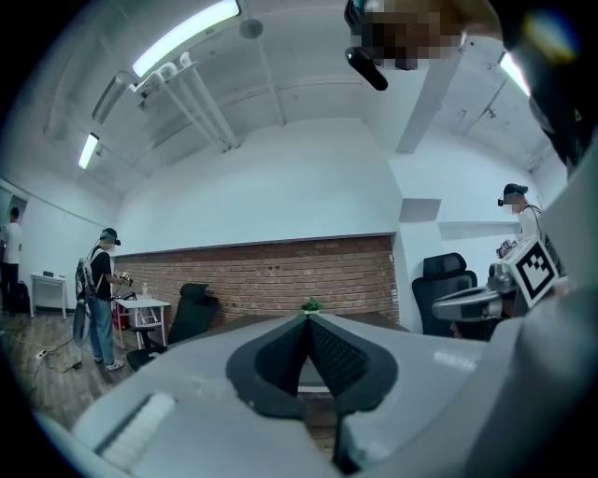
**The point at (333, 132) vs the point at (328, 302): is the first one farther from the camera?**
Yes

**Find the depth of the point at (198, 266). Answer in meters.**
1.37 metres

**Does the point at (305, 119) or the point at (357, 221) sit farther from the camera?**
The point at (305, 119)

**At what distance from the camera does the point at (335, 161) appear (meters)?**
1.29 metres

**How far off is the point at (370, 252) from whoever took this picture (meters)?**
1.15 metres

